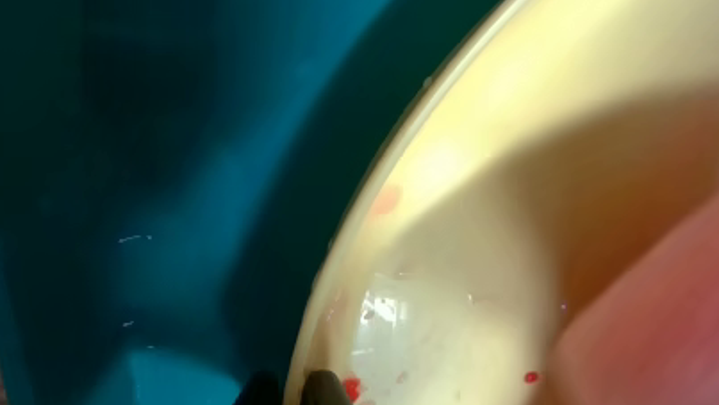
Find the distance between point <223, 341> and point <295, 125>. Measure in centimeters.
3.8 cm
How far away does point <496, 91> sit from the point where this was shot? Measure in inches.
3.3 in
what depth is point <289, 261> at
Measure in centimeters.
9.0 cm
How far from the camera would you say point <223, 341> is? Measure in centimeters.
9.4 cm
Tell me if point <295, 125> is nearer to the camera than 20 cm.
yes
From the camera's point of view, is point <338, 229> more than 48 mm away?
yes
